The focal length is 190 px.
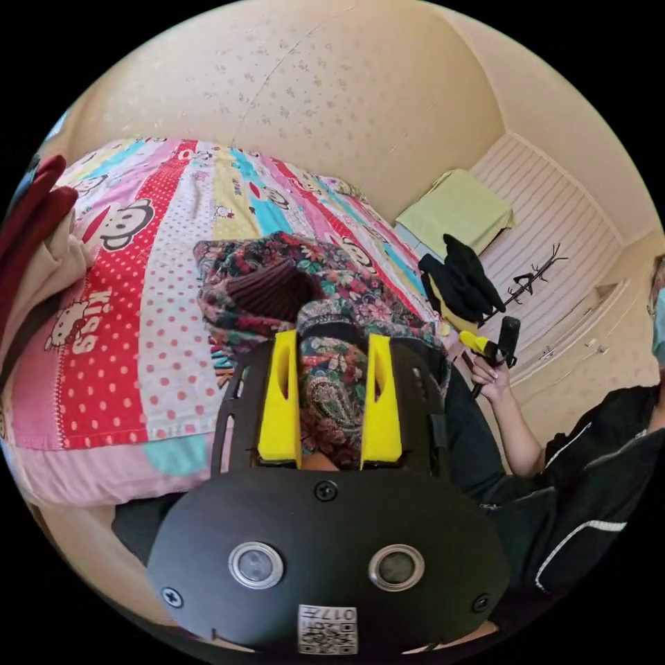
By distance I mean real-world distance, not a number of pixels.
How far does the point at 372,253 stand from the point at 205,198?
679 millimetres

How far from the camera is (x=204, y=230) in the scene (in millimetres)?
339

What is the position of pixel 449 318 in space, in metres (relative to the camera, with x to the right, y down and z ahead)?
(0.540, -0.100, 0.835)

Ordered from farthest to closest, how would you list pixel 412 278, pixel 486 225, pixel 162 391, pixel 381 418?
pixel 486 225 > pixel 412 278 > pixel 162 391 > pixel 381 418

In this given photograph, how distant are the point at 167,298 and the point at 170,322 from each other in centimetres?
4.6

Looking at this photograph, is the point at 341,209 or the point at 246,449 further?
the point at 341,209

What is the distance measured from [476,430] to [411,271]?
0.876m

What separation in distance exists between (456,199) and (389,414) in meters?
3.061

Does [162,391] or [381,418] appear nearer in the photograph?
[381,418]

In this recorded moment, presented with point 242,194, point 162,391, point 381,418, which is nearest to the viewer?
point 381,418

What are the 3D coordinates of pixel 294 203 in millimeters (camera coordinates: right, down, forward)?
(-176, -587, 713)

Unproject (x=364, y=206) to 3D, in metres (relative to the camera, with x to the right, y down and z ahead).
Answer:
(0.267, -1.233, 1.552)

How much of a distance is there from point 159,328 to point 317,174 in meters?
1.987

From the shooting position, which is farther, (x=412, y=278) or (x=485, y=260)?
(x=485, y=260)

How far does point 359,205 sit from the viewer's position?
4.793 feet

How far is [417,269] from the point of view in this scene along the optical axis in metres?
1.116

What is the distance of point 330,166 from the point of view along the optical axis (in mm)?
1425

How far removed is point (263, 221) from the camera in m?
0.484

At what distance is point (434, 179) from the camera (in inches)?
77.18

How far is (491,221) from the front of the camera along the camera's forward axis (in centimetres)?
170.5

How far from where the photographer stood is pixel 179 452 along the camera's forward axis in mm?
146

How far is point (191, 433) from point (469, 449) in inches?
24.52

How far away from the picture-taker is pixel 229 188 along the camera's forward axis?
0.490 m
